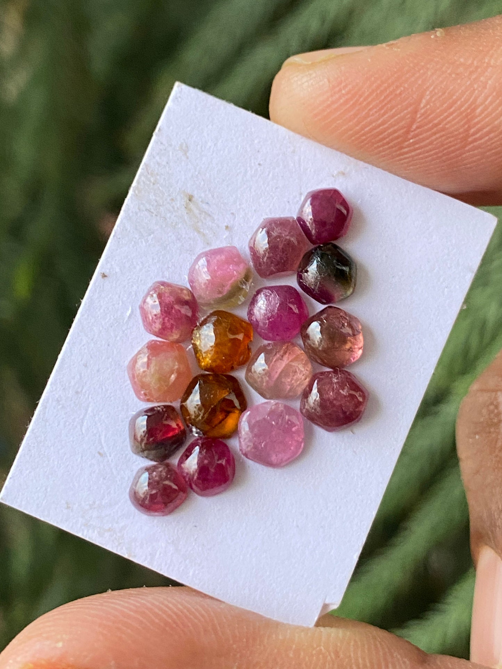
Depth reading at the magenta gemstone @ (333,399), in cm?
Approx. 8.7 cm

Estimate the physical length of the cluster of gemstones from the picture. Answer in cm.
Approx. 3.5 cm

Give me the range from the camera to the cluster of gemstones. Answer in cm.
Approx. 8.7 cm

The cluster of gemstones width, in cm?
Approx. 2.3 cm

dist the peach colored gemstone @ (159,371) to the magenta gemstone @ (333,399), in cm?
Approx. 1.6 cm

